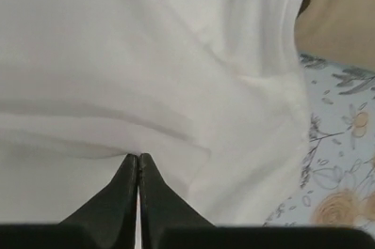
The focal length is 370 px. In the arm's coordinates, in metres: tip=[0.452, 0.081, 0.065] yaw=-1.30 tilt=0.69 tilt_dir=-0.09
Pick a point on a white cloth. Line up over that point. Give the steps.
White cloth: at (76, 8)
Going straight down, the gripper lands at: (113, 130)
Error right in the picture ≈ -0.017 m
Error up in the picture ≈ 0.062 m
Picture right, in the arm's axes = (cos(yaw), sin(yaw)) = (cos(-1.30), sin(-1.30)) = (0.267, -0.964)
Picture up, in the arm's axes = (-sin(yaw), cos(yaw)) = (0.964, 0.267)
Move = error right * picture right + error up * picture up = -0.017 * (0.267, -0.964) + 0.062 * (0.964, 0.267) = (0.055, 0.033) m
Goal = tip + move = (0.452, 0.081) + (0.055, 0.033) = (0.507, 0.114) m
Distance to move = sqrt(0.055^2 + 0.033^2) = 0.064 m
Lined up to begin with (within 0.02 m)? 0.064 >= 0.02, so no
